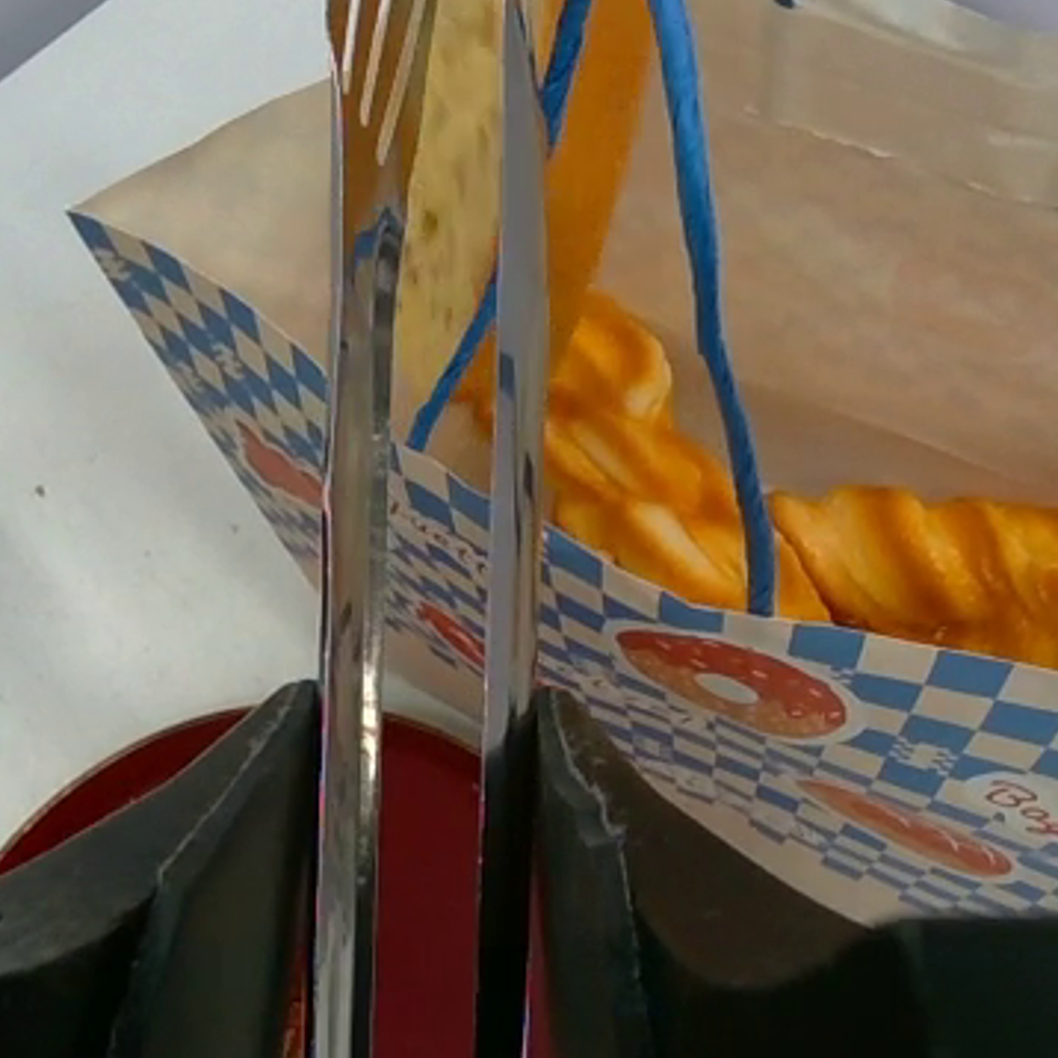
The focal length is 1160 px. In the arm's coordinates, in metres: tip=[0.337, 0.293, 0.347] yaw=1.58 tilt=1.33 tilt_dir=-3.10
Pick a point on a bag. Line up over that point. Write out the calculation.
Bag: at (1026, 285)
Going straight down, the gripper lands at: (591, 984)
Error right in the image ≈ 0.138 m
Error up in the image ≈ 0.162 m
Image right, in the arm's axes = (cos(yaw), sin(yaw)) = (cos(1.58), sin(1.58)) = (-0.009, 1.000)
Image up, in the arm's axes = (-sin(yaw), cos(yaw)) = (-1.000, -0.009)
Move = error right × image right + error up × image up = 0.138 × (-0.009, 1.000) + 0.162 × (-1.000, -0.009) = (-0.163, 0.137) m
Target = tip + move = (0.337, 0.293) + (-0.163, 0.137) = (0.174, 0.430) m
Distance to move = √((-0.163)² + 0.137²) = 0.213 m
Lined up before the move (within 0.02 m)? 0.213 ≥ 0.02, so no
